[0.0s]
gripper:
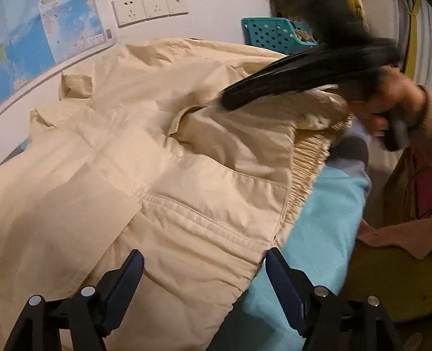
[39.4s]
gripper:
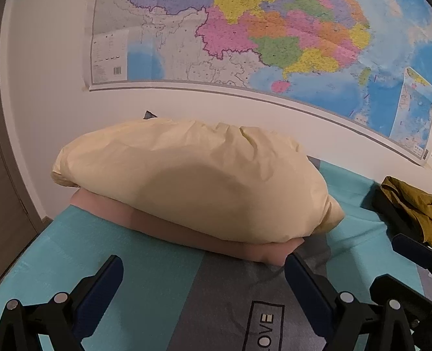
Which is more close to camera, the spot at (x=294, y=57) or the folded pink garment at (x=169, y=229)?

the folded pink garment at (x=169, y=229)

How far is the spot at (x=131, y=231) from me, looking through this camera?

234 millimetres

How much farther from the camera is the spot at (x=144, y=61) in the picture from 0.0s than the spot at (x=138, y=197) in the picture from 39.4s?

81 millimetres

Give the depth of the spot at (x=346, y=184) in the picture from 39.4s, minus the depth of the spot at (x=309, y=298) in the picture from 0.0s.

333 millimetres

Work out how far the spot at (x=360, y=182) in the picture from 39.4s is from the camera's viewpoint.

388 millimetres

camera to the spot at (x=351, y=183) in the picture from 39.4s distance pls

393 millimetres

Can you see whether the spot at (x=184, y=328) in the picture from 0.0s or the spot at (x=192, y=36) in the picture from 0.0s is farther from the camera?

the spot at (x=192, y=36) in the picture from 0.0s

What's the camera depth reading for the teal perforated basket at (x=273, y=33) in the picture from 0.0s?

652 millimetres

